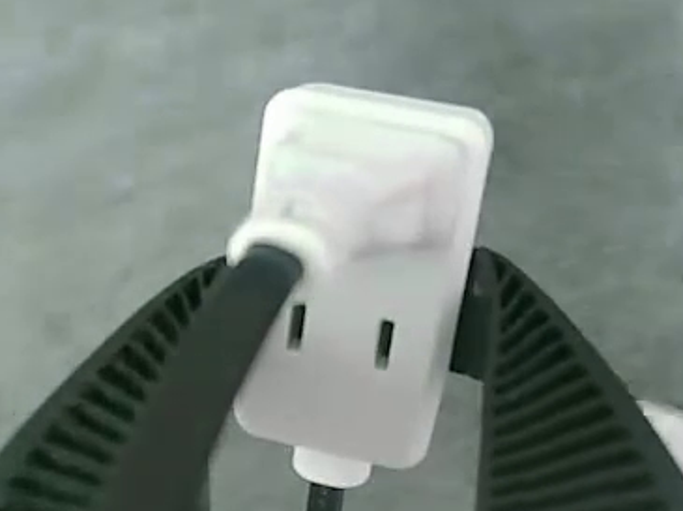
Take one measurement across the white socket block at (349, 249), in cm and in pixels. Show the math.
Actual span ≈ 6.2 cm
Opposite edges: (303, 476), (381, 95)
Span in pixels = √((381 - 303)² + (476 - 95)²) = 389 px
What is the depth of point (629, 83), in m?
0.212
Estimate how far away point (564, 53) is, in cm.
21.0
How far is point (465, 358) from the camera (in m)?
0.124
